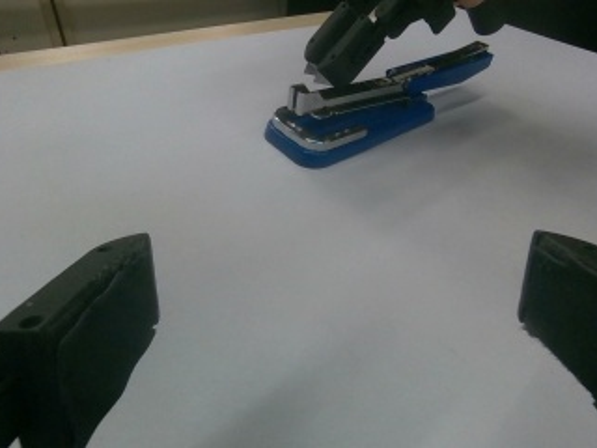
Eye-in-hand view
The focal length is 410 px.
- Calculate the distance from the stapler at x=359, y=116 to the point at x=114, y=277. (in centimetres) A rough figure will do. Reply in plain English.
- Measured in 3D, the distance from the stapler at x=359, y=116 to the point at x=114, y=277 is 23 cm.
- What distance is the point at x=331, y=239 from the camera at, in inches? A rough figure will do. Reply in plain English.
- The depth of the point at x=331, y=239 is 8 in.
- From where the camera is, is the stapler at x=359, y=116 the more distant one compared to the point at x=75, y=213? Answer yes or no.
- Yes.
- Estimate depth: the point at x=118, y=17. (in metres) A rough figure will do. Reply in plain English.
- The point at x=118, y=17 sits 1.34 m from the camera.
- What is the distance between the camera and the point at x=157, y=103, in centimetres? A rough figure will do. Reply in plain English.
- The camera sees the point at x=157, y=103 at a depth of 30 cm.
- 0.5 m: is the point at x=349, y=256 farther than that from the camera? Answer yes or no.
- No.
